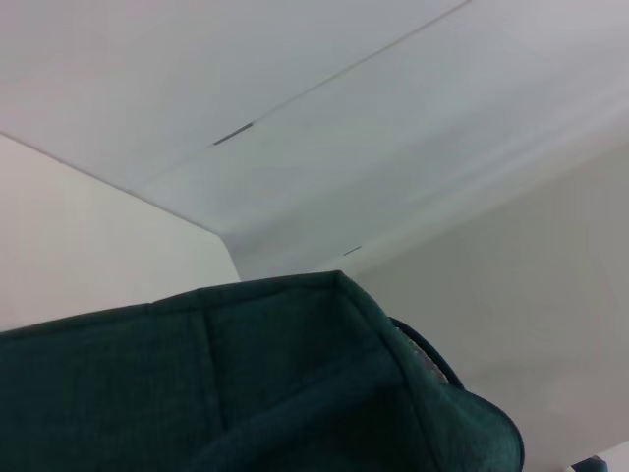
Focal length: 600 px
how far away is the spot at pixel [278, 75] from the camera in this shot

Roughly 49.1 centimeters.

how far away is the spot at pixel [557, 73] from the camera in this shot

Roughly 73.3 centimeters.

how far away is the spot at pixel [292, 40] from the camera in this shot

Roughly 45.6 centimeters.

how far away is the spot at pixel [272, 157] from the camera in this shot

Roughly 63.8 centimeters.

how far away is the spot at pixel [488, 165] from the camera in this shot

Roughly 99.3 centimeters.

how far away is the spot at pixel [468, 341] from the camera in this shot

Roughly 134.9 centimeters.

